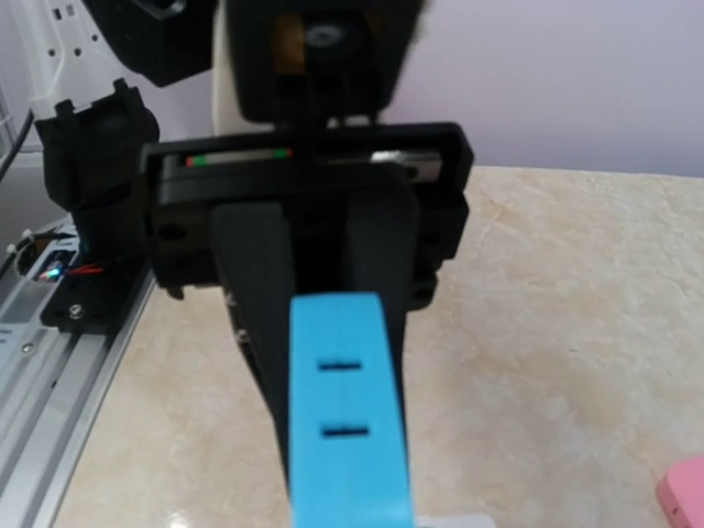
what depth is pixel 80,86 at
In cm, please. The depth is 36.1 cm.
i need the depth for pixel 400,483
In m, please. 0.073 m or so.
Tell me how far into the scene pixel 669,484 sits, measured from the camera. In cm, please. The camera is 28.5 cm from pixel 669,484.
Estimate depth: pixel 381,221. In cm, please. Roughly 14.4 cm.
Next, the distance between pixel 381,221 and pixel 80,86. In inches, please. ~12.3 in
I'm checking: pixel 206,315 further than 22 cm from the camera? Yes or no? yes
